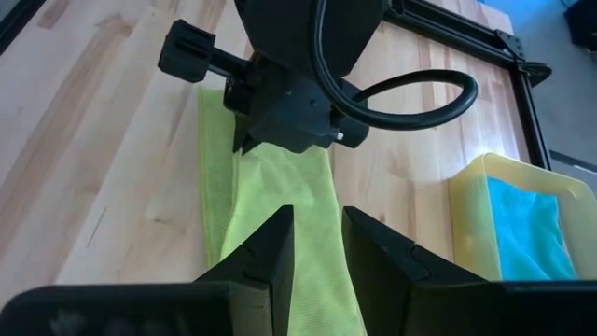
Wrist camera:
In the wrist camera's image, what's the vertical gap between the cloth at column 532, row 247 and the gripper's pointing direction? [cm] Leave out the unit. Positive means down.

+18.0

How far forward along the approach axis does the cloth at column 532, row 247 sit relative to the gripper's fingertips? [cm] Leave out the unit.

23.1

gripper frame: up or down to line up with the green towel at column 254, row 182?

down

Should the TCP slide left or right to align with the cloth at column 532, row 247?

right

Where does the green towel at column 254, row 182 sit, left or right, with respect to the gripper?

left

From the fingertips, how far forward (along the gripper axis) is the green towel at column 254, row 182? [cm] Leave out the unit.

21.4

